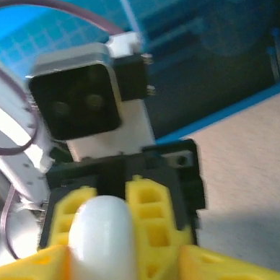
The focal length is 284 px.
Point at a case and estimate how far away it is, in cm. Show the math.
Location: (100, 250)
Edge pixels: (71, 264), (135, 259)
Size in pixels = sqrt((135 - 71)^2 + (264 - 259)^2) = 64 px
Real size: about 2.0 cm
Depth = focal length * real size / size in pixels = 284 * 2.0 / 64 = 8.9 cm
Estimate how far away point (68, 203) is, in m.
0.14
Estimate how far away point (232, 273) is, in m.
0.07
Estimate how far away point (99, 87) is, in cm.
13.6
